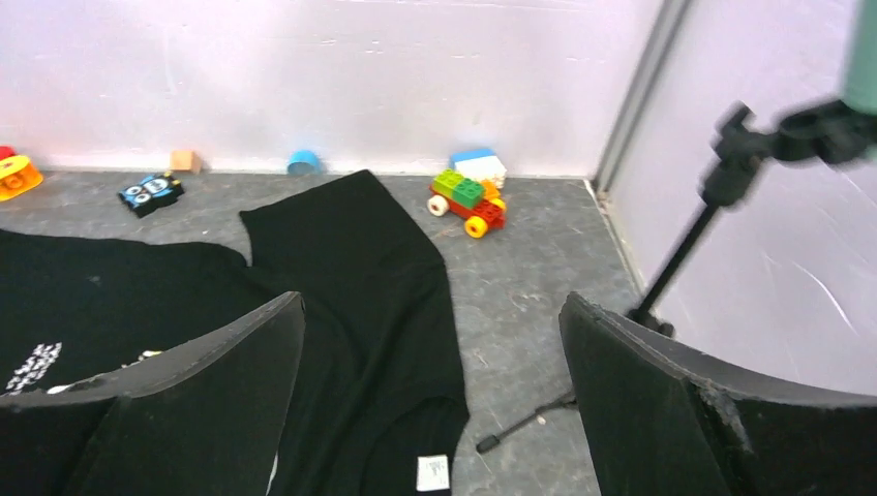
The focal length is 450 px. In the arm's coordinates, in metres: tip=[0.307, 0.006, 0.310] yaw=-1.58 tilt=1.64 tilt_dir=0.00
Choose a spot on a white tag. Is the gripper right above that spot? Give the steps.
White tag: pixel (433, 464)
Going straight down, the gripper lands: below the picture
Gap right in the picture ≈ 0.013 m
Gap up in the picture ≈ 0.041 m
Picture right, in the arm's axes = (cos(yaw), sin(yaw)) = (cos(-1.58), sin(-1.58)) = (-0.009, -1.000)
Picture up, in the arm's axes = (-sin(yaw), cos(yaw)) = (1.000, -0.009)
Move = gap right × picture right + gap up × picture up = 0.013 × (-0.009, -1.000) + 0.041 × (1.000, -0.009) = (0.041, -0.013) m
Target = tip + move = (0.307, 0.006) + (0.041, -0.013) = (0.348, -0.007) m
Distance to move = √(0.041² + (-0.013)²) = 0.043 m
Lined up (within 0.02 m)? 0.043 ≥ 0.02, so no
